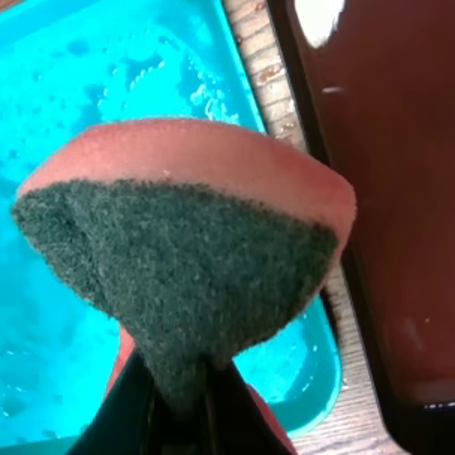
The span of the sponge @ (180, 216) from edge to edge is 4.0 cm.
